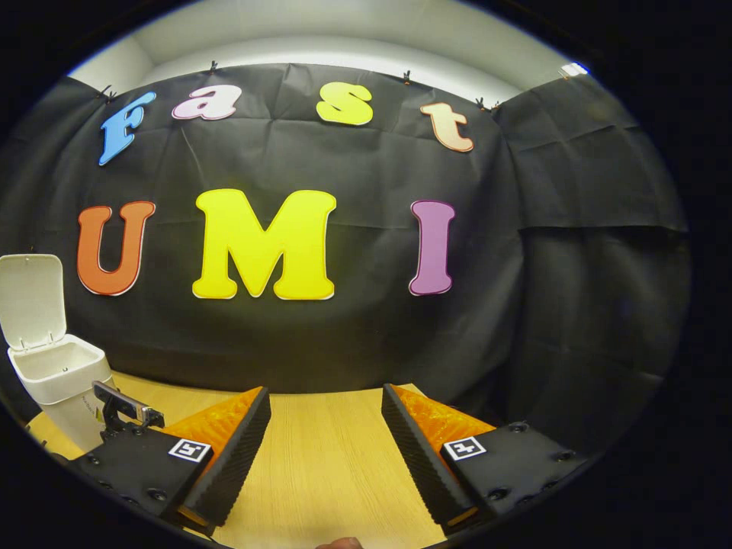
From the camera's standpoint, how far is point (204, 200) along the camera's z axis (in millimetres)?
517

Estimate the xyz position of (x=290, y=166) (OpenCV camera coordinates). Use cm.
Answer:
(-20.2, -35.1, 60.4)

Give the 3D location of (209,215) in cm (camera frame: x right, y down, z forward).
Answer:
(-40.1, -18.2, 52.2)

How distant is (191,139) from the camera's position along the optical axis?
1.670 feet

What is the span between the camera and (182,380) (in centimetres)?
52.1

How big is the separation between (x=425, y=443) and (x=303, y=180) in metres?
0.683

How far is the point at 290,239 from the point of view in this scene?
1.941 ft

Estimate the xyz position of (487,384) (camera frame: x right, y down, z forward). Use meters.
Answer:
(0.535, 0.508, 0.838)

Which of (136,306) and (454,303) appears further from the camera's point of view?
(454,303)

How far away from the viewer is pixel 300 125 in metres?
0.627

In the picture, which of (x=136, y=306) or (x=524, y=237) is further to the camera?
(x=524, y=237)

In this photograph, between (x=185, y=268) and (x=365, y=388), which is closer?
(x=185, y=268)

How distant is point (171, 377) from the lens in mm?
507

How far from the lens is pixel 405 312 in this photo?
702 millimetres

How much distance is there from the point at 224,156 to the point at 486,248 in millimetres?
898

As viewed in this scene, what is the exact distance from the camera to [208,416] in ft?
0.276

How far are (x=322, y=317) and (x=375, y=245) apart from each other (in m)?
0.262

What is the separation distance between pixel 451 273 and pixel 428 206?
241 millimetres

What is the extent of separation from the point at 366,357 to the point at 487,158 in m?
0.962

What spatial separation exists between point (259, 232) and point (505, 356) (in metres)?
1.014

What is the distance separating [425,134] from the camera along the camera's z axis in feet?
2.470
